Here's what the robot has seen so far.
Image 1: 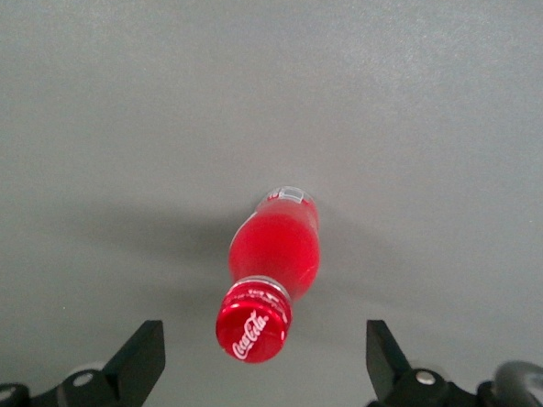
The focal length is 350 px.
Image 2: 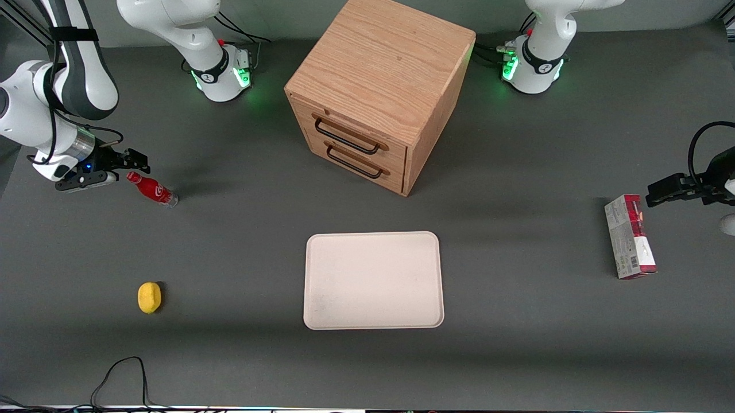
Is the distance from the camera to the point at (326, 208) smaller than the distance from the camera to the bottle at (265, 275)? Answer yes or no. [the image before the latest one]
no
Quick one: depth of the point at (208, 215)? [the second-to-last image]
30.6 centimetres
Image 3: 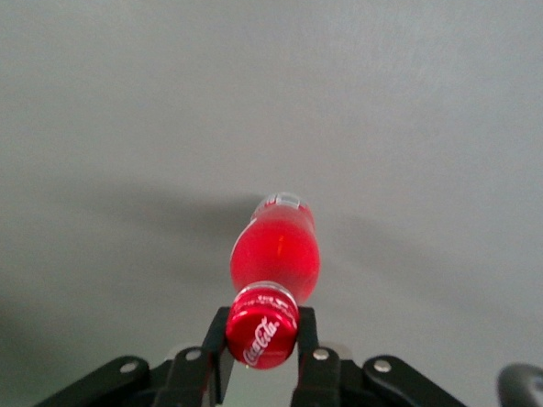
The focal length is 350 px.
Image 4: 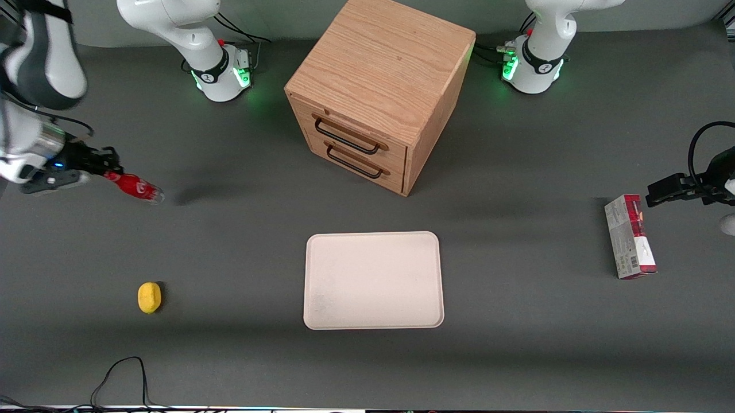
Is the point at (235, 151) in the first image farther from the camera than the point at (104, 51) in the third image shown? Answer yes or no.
no
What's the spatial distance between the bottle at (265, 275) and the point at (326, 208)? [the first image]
16.7 centimetres
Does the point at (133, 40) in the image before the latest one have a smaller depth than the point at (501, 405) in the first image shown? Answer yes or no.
no
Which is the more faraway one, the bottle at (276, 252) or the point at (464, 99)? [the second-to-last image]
the point at (464, 99)
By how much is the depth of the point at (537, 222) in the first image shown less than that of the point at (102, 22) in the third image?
10.0 centimetres
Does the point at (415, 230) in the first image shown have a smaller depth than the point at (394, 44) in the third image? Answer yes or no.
yes
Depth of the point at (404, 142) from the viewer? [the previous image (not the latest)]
38.6 centimetres
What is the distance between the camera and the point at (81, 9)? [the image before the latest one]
38.1 centimetres
